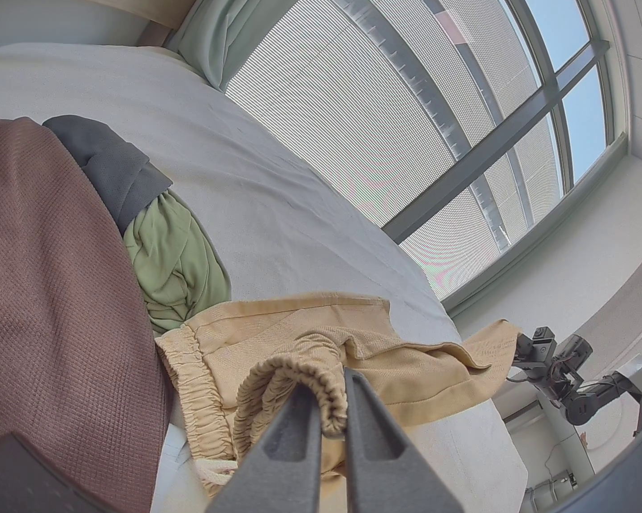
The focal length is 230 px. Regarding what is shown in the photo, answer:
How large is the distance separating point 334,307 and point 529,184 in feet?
6.636

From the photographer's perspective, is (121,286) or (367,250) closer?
(121,286)

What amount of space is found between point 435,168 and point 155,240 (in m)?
1.558

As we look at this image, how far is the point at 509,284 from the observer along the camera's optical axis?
1734 millimetres

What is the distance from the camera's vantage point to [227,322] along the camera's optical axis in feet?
0.670

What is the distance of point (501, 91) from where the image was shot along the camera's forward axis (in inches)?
40.25

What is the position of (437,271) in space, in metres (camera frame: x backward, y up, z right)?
(-1.790, -0.123, 0.961)

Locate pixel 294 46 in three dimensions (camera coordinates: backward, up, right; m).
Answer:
(-0.802, 0.930, -0.124)

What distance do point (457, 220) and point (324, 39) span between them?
4.585ft

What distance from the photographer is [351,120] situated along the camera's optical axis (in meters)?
1.077

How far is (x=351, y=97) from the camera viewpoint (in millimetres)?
999

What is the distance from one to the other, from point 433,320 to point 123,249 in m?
1.001

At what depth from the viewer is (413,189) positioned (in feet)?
4.640

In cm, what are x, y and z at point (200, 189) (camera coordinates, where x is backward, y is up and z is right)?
(-31.0, 9.8, -17.7)

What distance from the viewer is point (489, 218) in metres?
1.533

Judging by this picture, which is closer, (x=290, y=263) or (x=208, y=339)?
(x=208, y=339)

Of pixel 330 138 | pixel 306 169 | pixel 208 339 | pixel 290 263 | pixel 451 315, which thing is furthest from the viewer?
pixel 451 315

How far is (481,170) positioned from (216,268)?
1592mm

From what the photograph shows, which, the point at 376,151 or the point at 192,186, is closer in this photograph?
the point at 192,186

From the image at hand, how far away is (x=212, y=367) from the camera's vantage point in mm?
160

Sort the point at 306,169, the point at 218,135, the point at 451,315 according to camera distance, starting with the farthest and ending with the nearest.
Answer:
the point at 451,315 → the point at 306,169 → the point at 218,135

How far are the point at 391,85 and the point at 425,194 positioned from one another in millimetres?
723

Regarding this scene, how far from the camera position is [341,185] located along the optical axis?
131.8cm
